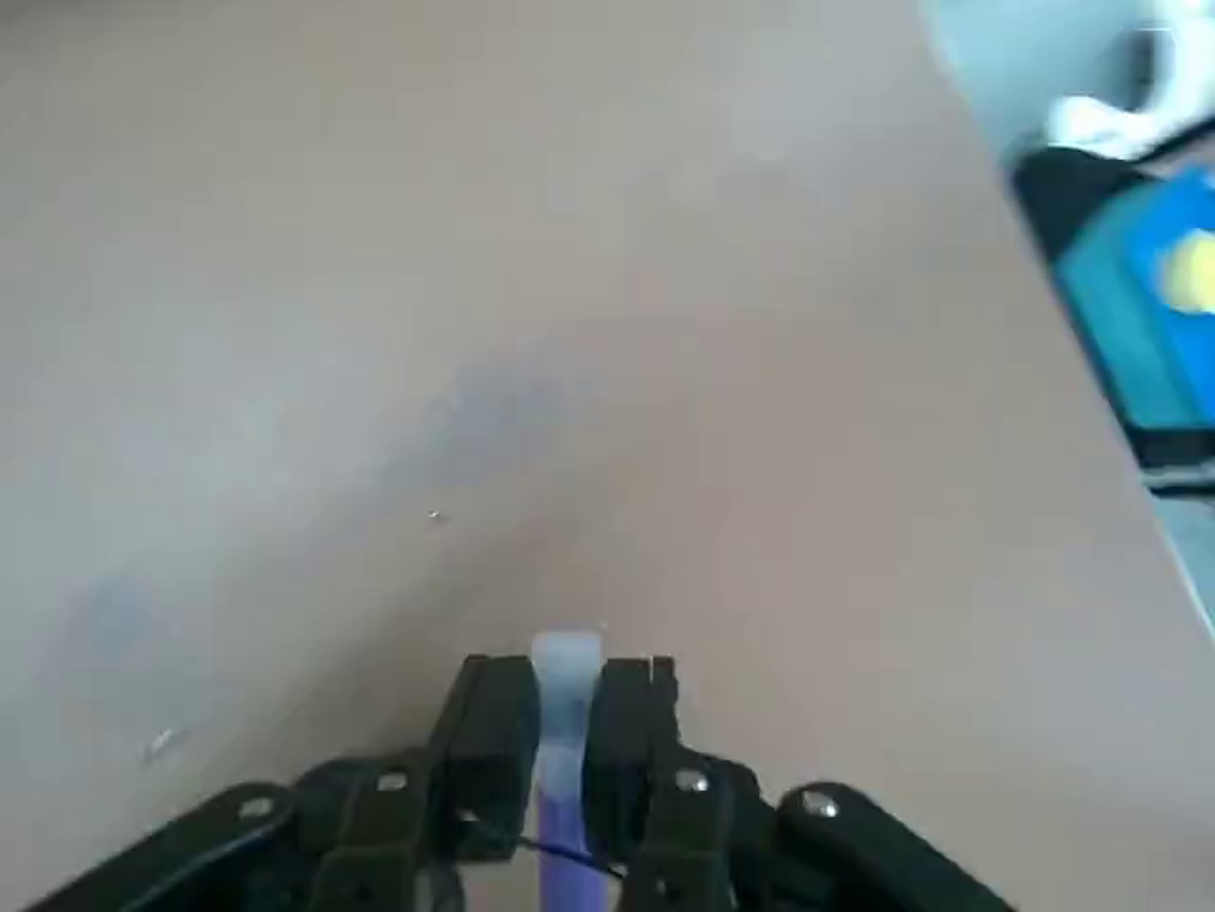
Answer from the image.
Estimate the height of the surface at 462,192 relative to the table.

Its height is 0.000 m.

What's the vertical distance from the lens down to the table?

It's 0.425 m up.

